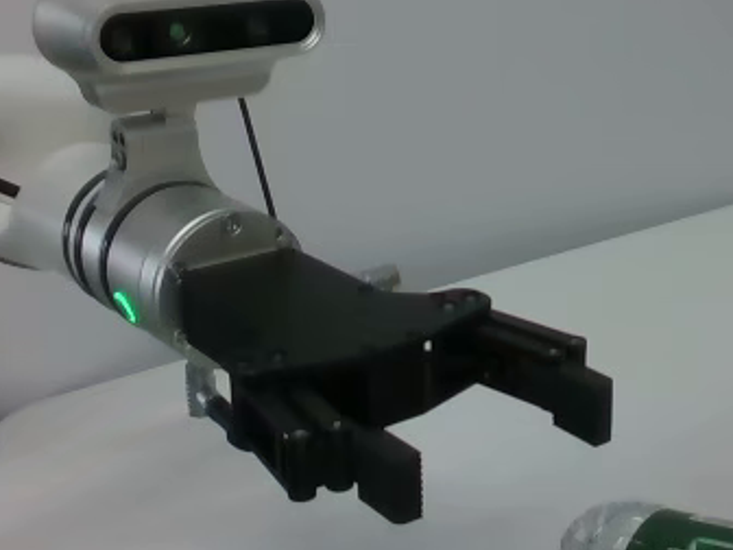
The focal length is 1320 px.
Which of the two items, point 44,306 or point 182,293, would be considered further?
point 44,306

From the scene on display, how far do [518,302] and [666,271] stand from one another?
0.312 ft

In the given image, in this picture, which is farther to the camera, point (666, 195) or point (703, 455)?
point (666, 195)

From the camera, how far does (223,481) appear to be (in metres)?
0.679

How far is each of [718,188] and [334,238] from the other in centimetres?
27.3

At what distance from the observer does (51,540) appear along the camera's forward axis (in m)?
0.662

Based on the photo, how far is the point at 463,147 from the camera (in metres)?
0.883

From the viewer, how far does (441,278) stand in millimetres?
912

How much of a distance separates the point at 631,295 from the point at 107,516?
1.080 ft

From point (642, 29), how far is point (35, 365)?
1.489ft

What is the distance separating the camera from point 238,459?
701 millimetres

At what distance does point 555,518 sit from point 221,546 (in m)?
0.155

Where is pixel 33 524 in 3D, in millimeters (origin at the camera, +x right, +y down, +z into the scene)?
(-164, 124, 684)

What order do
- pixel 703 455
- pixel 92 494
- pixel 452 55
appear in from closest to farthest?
1. pixel 703 455
2. pixel 92 494
3. pixel 452 55

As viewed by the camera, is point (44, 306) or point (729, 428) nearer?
point (729, 428)

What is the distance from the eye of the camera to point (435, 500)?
0.604 meters

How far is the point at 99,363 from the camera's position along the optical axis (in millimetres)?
885

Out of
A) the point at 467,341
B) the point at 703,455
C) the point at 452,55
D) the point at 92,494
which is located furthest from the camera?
the point at 452,55

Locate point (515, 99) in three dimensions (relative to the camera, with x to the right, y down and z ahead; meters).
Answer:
(0.100, -0.118, 0.876)

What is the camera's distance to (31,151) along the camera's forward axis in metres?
0.520

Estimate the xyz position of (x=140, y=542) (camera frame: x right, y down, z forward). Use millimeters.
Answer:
(-104, 125, 637)

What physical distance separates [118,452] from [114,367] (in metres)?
0.145

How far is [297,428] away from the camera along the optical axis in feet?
1.171
